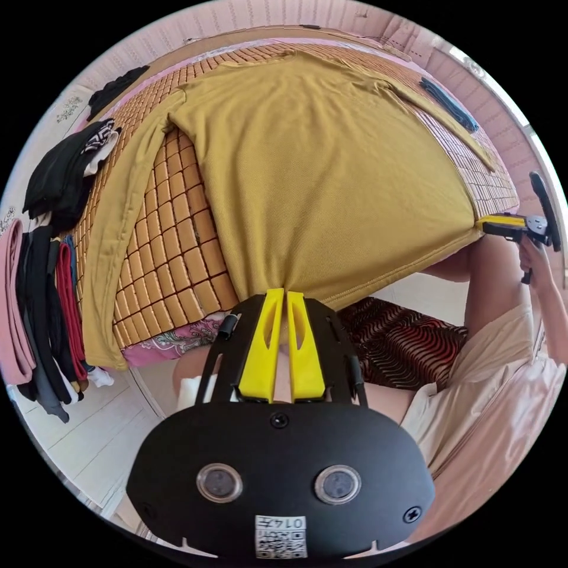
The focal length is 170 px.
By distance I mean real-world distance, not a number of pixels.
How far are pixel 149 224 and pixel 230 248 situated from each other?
0.13m

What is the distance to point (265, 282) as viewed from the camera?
166mm

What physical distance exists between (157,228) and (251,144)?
6.23 inches

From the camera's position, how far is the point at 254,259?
0.535 feet

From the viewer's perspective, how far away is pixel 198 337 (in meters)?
0.20

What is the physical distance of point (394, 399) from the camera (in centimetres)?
16.0

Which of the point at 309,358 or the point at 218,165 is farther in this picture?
the point at 218,165

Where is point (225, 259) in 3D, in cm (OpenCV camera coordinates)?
(-6.3, -3.1, 16.4)

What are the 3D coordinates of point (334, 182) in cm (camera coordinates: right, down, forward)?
(5.5, -12.3, 16.3)

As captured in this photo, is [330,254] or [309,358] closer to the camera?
[309,358]

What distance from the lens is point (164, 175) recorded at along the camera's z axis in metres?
0.16

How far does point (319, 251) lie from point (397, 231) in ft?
0.35

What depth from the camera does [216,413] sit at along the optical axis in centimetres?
4.6

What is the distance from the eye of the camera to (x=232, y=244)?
0.16 metres

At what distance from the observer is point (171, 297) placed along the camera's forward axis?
0.17 metres

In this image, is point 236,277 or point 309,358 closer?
point 309,358

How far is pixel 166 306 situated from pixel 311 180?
226 millimetres

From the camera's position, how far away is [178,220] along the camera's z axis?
6.47 inches

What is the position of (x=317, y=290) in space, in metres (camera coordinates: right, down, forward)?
(0.034, 0.001, 0.179)

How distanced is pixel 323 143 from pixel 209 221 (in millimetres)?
171

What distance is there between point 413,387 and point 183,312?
386mm
